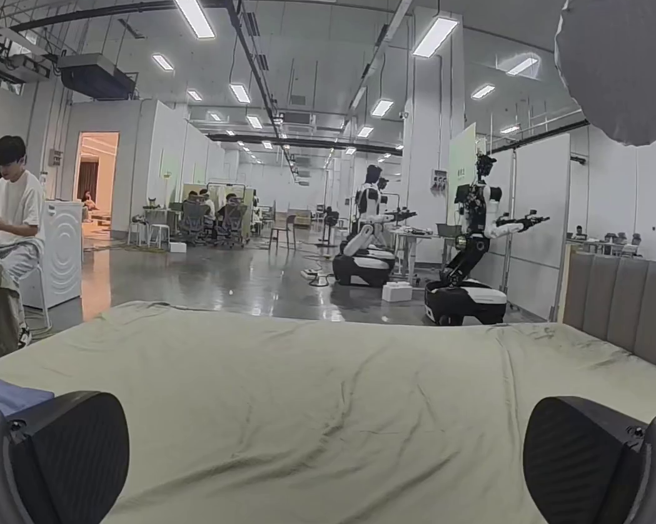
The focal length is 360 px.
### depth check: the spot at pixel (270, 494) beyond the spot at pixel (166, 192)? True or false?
false

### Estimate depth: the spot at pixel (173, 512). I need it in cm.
38cm.

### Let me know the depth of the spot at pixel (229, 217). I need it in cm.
Estimated at 729cm.

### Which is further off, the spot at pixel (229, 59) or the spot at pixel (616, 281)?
It would be the spot at pixel (229, 59).

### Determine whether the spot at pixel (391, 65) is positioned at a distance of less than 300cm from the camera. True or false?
false

